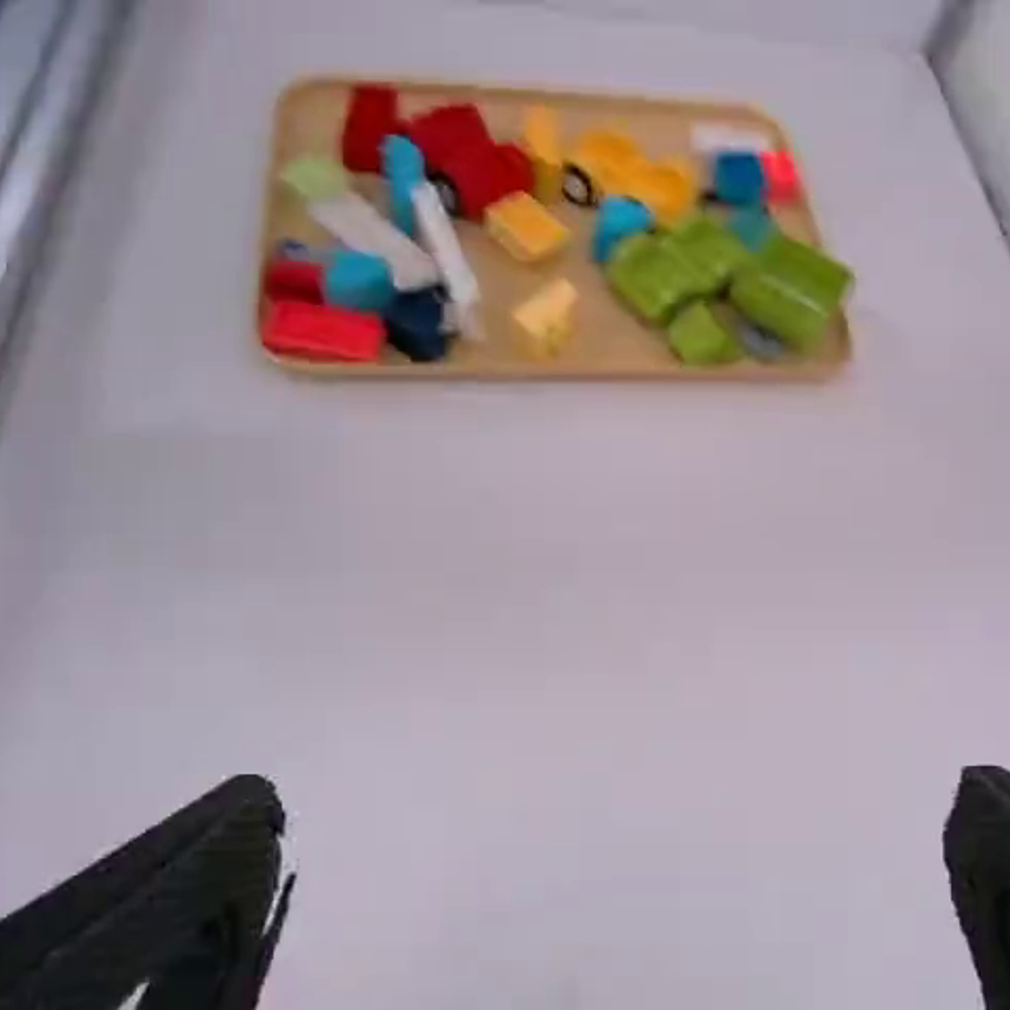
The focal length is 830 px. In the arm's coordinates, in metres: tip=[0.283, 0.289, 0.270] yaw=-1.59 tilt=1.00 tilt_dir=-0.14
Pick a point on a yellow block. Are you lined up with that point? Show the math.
Yellow block: pixel (543, 316)
Where the gripper would land if lowered vertically: (493, 953)
Error right in the picture ≈ 0.005 m
Error up in the picture ≈ 0.333 m
Picture right, in the arm's axes = (cos(yaw), sin(yaw)) = (cos(-1.59), sin(-1.59)) = (-0.019, -1.000)
Picture up, in the arm's axes = (-sin(yaw), cos(yaw)) = (1.000, -0.019)
Move = error right × picture right + error up × picture up = 0.005 × (-0.019, -1.000) + 0.333 × (1.000, -0.019) = (0.333, -0.011) m
Goal = tip + move = (0.283, 0.289) + (0.333, -0.011) = (0.616, 0.278) m
Length of the move = √(0.333² + (-0.011)²) = 0.333 m
Lined up (within 0.02 m)? 0.333 ≥ 0.02, so no
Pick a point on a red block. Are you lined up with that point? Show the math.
Red block: pixel (297, 327)
Where the gripper would land if lowered vertically: (493, 953)
Error right in the picture ≈ -0.135 m
Error up in the picture ≈ 0.318 m
Picture right, in the arm's axes = (cos(yaw), sin(yaw)) = (cos(-1.59), sin(-1.59)) = (-0.019, -1.000)
Picture up, in the arm's axes = (-sin(yaw), cos(yaw)) = (1.000, -0.019)
Move = error right × picture right + error up × picture up = -0.135 × (-0.019, -1.000) + 0.318 × (1.000, -0.019) = (0.321, 0.129) m
Goal = tip + move = (0.283, 0.289) + (0.321, 0.129) = (0.604, 0.418) m
Length of the move = √(0.321² + 0.129²) = 0.346 m
Lined up (within 0.02 m)? 0.346 ≥ 0.02, so no
